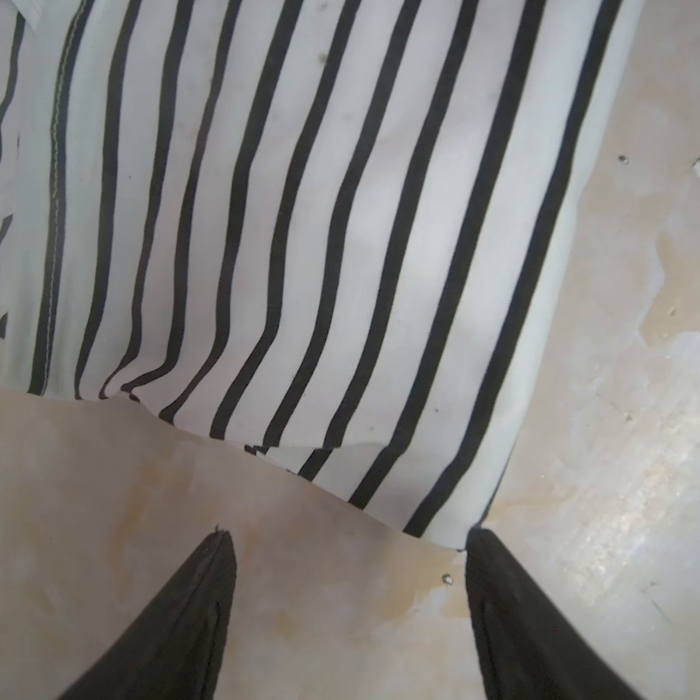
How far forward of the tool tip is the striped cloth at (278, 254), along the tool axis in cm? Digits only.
7.7
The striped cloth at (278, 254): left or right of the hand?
left
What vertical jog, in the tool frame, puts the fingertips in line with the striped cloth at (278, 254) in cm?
up: 5.0
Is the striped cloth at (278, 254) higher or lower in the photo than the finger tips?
higher
